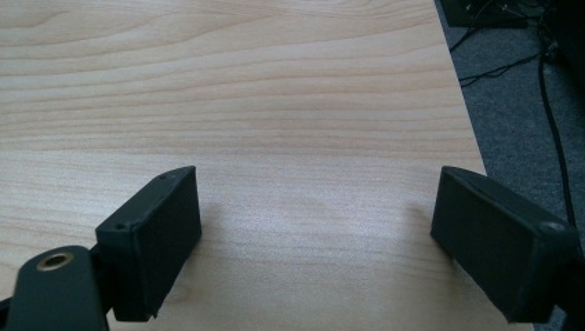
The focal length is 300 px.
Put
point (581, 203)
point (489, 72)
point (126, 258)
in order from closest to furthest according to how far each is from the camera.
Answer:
point (126, 258), point (581, 203), point (489, 72)

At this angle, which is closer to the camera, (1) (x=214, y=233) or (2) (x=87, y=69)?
(1) (x=214, y=233)

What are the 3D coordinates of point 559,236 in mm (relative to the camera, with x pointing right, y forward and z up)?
(50, 56, -13)

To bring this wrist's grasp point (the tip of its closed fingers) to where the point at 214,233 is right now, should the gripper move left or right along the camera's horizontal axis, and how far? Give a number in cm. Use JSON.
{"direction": "left", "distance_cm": 3.6}

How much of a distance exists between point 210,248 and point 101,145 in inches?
2.53

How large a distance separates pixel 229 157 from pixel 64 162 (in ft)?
0.214

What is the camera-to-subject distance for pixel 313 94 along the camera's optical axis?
5.25 inches

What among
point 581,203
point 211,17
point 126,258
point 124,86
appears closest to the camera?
point 126,258

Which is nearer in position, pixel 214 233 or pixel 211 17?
pixel 214 233

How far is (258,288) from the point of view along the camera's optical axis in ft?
0.313

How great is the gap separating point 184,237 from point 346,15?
13.9 cm

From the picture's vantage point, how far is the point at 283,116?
0.419 ft

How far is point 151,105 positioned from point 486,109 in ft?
3.988

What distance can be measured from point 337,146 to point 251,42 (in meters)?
0.072

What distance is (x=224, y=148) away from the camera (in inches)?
4.73

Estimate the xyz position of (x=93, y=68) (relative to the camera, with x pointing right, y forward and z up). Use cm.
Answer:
(-9.4, 14.0, 4.6)

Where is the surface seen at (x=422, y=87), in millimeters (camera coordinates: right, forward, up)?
(60, 136, 35)

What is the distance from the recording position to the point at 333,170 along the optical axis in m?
0.116

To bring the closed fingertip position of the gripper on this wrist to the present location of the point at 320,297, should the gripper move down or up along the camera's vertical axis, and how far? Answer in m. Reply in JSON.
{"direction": "down", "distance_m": 0.035}

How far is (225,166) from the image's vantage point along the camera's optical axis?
0.382 feet

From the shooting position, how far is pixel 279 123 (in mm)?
126

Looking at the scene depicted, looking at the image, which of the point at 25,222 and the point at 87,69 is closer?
the point at 25,222

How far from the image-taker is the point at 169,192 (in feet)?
0.240

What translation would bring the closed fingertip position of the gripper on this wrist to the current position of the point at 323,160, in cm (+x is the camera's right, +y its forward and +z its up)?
(0.4, 0.5, 0.8)

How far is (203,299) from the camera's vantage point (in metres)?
0.094

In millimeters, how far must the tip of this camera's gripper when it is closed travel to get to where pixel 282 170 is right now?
14

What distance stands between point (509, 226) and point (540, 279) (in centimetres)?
1.1
